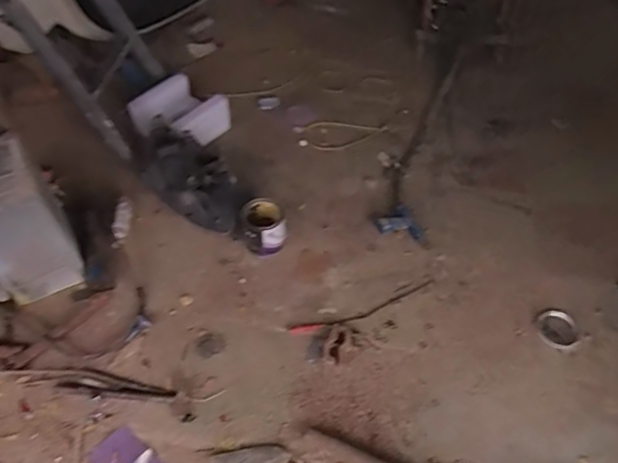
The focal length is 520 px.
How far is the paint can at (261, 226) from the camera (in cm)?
190.3
